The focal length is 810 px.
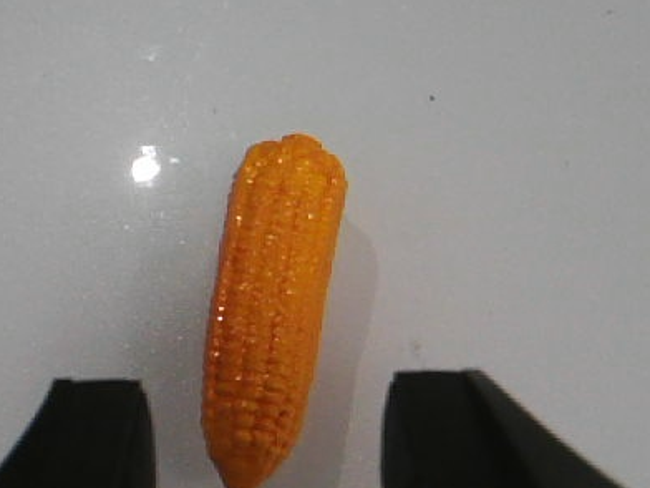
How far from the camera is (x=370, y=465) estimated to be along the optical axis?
31.1cm

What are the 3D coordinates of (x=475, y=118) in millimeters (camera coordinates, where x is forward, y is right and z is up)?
(370, 66, 56)

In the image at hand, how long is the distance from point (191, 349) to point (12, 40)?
0.622 ft

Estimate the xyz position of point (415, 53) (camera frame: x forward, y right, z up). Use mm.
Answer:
(386, 42, 89)

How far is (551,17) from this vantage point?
39.2 cm

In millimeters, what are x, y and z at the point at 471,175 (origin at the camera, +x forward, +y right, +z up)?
(359, 63, 30)

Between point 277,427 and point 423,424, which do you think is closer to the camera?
point 423,424

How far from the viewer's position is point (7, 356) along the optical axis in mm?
329

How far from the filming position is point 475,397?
110 mm

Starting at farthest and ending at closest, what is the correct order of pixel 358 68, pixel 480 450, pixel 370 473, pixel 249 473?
1. pixel 358 68
2. pixel 370 473
3. pixel 249 473
4. pixel 480 450

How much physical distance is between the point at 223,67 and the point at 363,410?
17.5 centimetres

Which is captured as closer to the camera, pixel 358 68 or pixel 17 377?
pixel 17 377

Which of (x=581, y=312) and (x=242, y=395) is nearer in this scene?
(x=242, y=395)

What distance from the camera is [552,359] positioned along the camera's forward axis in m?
0.326

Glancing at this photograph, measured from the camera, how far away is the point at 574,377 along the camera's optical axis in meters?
0.323

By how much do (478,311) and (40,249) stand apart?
18.7 cm

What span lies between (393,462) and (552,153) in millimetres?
277

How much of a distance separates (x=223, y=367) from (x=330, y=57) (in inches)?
6.86

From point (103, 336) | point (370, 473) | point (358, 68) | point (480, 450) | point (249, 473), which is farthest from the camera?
point (358, 68)

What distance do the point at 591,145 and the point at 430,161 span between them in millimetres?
68

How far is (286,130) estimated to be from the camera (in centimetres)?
37.1

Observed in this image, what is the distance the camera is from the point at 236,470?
0.886 ft

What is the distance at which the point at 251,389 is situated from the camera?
0.899 feet
